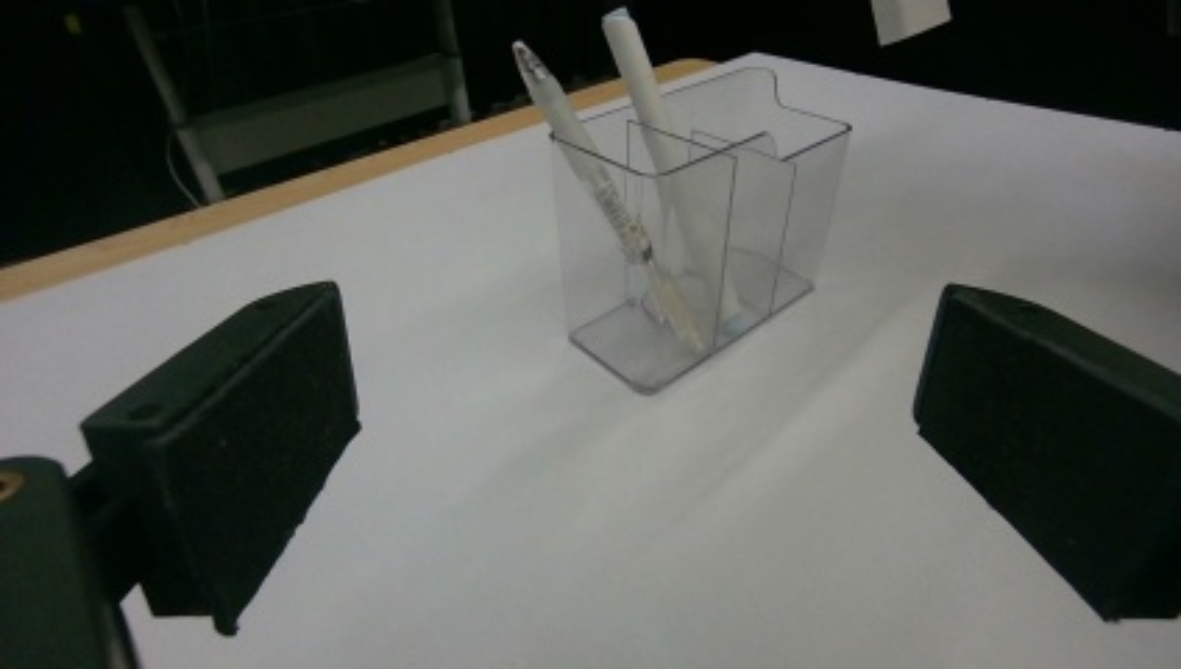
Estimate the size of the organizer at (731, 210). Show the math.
Physical span ≈ 13.2 cm
Opposite edges: (564, 273), (836, 185)
Apparent span = √((836 − 564)² + (273 − 185)²) = 286 px
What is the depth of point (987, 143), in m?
0.46
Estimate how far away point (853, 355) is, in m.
0.28
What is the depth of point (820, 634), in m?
0.18
